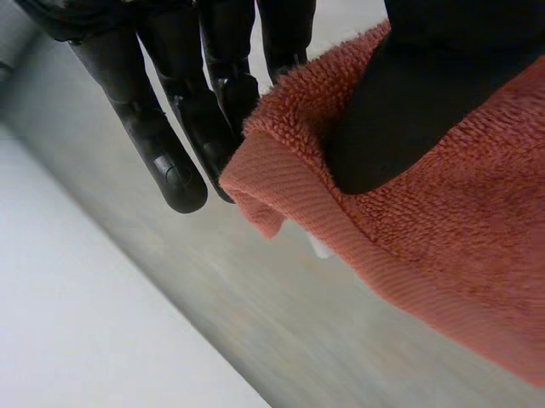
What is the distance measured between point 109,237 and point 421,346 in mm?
668

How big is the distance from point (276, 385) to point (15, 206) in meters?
0.675

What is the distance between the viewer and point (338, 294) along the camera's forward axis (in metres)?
0.527

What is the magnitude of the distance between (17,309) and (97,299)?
0.118 metres

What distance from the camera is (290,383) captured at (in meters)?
0.525

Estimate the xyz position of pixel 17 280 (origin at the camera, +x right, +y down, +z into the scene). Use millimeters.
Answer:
(-452, 131, 585)

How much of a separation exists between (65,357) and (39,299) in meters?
0.129

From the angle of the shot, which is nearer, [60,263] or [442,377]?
[442,377]

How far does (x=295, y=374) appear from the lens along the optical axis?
526 millimetres

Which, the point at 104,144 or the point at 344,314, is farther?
the point at 104,144

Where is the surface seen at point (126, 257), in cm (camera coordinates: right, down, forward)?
(-32.2, 11.0, 72.9)

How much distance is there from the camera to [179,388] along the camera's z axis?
19.90 inches

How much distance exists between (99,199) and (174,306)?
0.349m

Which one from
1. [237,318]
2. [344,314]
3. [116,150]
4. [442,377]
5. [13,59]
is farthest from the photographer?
[13,59]

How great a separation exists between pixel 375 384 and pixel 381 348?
5.0cm

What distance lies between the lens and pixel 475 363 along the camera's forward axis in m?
0.435

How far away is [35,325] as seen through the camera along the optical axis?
532 millimetres

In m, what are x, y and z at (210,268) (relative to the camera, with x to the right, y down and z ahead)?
(-0.118, 0.116, 0.633)

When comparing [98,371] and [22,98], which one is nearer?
[98,371]

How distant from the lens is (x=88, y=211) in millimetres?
812

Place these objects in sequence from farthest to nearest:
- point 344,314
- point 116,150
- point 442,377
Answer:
point 116,150
point 344,314
point 442,377

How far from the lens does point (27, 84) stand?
1.049 metres

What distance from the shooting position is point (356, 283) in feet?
1.706
